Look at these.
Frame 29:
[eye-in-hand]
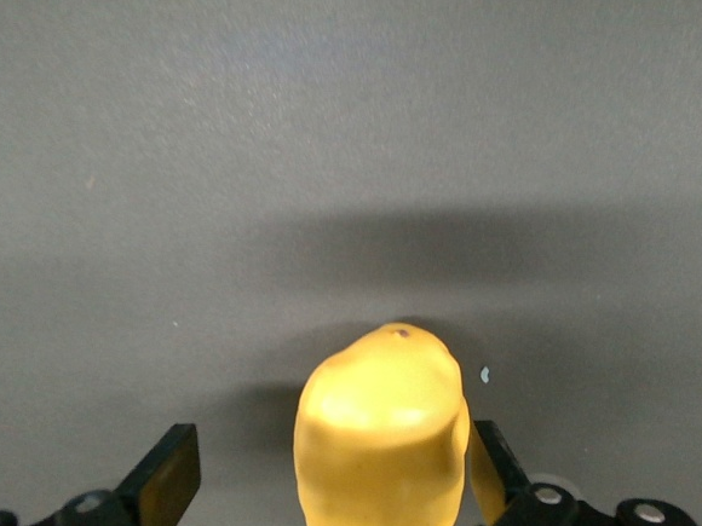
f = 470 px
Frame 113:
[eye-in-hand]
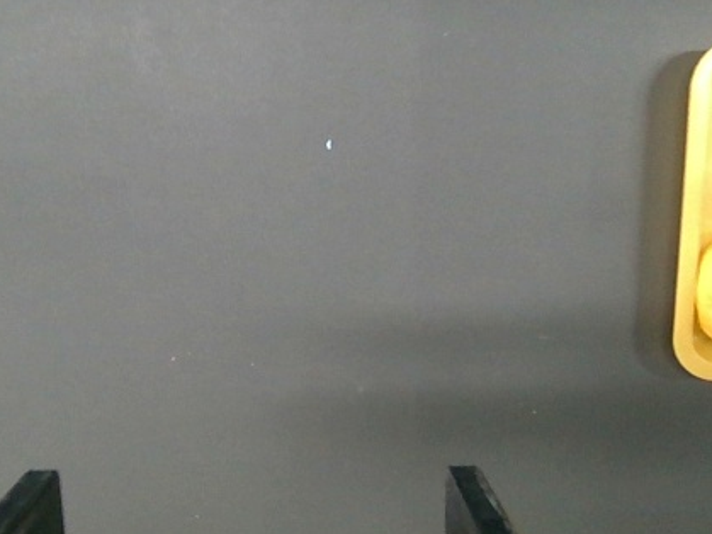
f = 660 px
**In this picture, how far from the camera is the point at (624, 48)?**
20.6 inches.

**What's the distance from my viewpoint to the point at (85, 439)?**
21.5 inches.

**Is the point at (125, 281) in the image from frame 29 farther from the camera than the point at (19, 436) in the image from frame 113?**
No.

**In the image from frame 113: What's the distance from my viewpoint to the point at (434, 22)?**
20.1 inches.

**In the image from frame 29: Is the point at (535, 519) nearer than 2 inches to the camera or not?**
No.

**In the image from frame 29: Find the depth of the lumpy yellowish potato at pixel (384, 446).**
5.1 inches.

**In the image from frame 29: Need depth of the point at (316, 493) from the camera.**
5.5 inches.

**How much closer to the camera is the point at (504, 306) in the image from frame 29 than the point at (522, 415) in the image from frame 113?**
15.4 inches.

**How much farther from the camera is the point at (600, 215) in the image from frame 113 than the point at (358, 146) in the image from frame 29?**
14.8 inches.

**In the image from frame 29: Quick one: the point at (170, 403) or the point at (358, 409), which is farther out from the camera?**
The point at (170, 403).

